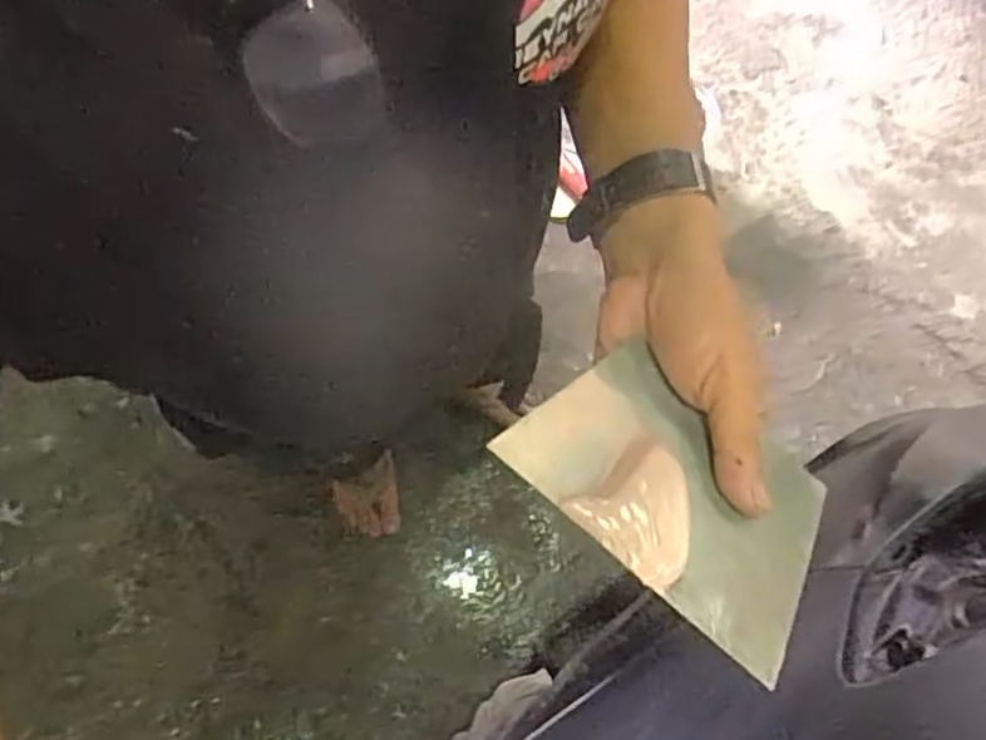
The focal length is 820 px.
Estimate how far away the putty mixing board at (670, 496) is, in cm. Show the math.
Edges: (494, 437), (778, 676)
Actual size ≈ 16.2 cm
Apparent size = sqrt((778 - 494)^2 + (676 - 437)^2) = 371 px
Depth = focal length * actual size / apparent size = 820 * 16.2 / 371 = 35.8 cm
